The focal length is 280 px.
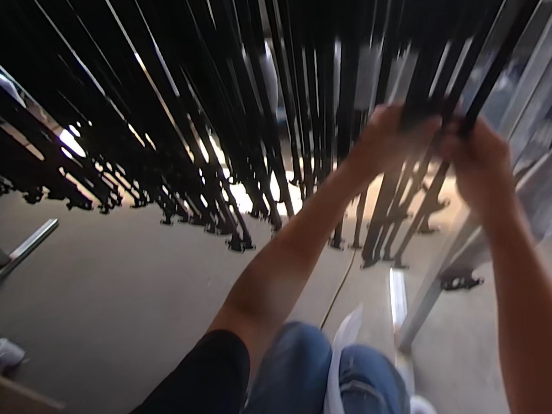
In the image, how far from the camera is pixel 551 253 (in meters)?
1.095

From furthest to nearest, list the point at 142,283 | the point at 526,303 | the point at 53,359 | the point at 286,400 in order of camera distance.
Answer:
the point at 142,283 > the point at 53,359 > the point at 286,400 > the point at 526,303

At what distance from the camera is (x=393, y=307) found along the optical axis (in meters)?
1.046

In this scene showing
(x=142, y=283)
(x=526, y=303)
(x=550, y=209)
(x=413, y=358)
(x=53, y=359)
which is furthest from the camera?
(x=142, y=283)

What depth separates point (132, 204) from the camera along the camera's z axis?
2.489 ft

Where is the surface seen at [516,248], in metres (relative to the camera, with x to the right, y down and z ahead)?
(0.229, 0.039, 0.272)

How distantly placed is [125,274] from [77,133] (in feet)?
2.904

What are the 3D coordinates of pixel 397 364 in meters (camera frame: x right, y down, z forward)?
(0.364, 0.471, 0.867)

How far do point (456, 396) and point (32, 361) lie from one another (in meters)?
1.370

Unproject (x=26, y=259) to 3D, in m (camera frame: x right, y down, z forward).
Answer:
(-1.168, 0.244, 1.322)

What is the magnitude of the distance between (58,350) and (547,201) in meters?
1.438

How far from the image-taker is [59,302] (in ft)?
3.733

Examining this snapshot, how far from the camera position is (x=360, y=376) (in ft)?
1.619

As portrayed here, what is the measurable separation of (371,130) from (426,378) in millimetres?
915

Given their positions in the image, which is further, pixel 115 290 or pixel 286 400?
pixel 115 290

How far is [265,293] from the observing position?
0.312 meters

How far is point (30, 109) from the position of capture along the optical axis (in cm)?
52.3

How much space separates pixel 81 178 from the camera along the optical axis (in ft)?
2.123

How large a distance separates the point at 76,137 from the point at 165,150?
0.762ft

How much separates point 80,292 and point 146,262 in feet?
0.882

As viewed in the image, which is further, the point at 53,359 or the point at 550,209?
the point at 53,359

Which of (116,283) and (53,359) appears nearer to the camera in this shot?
(53,359)

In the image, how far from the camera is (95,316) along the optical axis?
3.938ft
